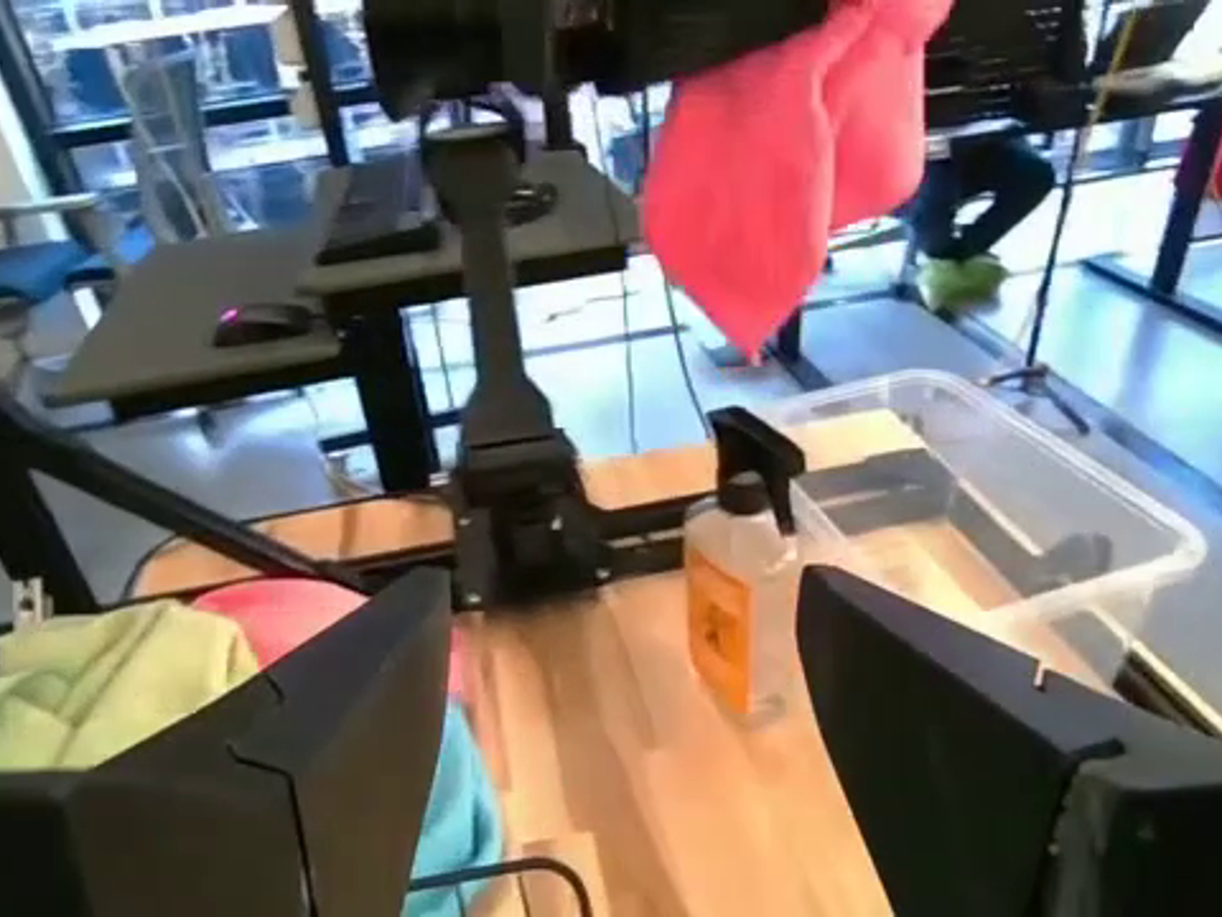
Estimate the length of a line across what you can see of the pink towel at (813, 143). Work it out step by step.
Real size ≈ 9.4 cm
Edge pixels: (731, 64), (885, 213)
Size in pixels = √((885 − 731)² + (213 − 64)²) = 214 px
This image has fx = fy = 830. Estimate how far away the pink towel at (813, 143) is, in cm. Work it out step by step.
Depth = focal length × real size ÷ size in pixels = 830 × 9.4 ÷ 214 = 36.5 cm
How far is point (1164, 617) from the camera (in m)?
1.73
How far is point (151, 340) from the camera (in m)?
1.12
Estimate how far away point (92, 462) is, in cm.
58.3
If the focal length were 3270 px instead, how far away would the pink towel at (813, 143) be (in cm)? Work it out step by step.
Depth = focal length × real size ÷ size in pixels = 3270 × 9.4 ÷ 214 = 143.6 cm
